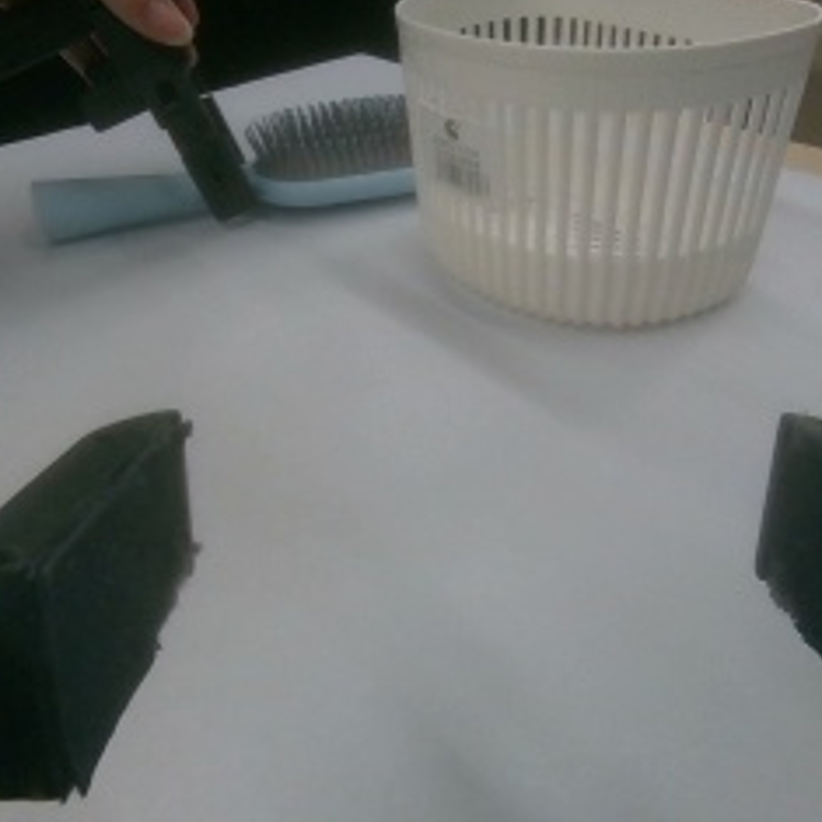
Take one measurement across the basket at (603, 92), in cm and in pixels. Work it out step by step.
True size ≈ 13.3 cm
Edges: (414, 153), (781, 153)
Apparent size = 781 − 414 = 367 px
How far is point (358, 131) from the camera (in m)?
0.399
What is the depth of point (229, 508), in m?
0.229
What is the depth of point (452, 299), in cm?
31.8
